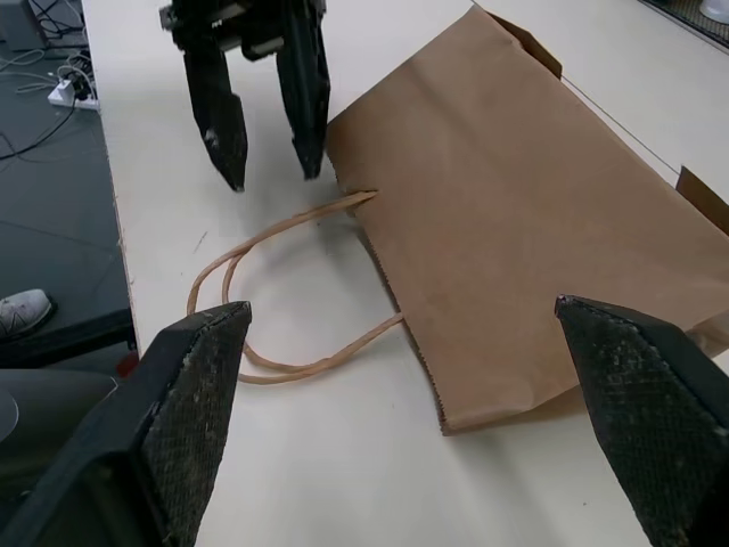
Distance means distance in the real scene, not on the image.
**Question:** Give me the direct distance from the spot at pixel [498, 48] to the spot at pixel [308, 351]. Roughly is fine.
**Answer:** ~176 mm

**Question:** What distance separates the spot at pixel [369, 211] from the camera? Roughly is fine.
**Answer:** ~245 mm

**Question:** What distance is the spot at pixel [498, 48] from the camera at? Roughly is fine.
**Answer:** ~220 mm

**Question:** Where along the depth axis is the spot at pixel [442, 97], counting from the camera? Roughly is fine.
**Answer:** ~231 mm

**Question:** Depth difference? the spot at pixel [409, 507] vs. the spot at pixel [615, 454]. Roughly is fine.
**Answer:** ~103 mm

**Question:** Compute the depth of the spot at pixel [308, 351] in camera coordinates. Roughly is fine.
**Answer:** ~218 mm

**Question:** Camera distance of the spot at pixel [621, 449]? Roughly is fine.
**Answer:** ~77 mm

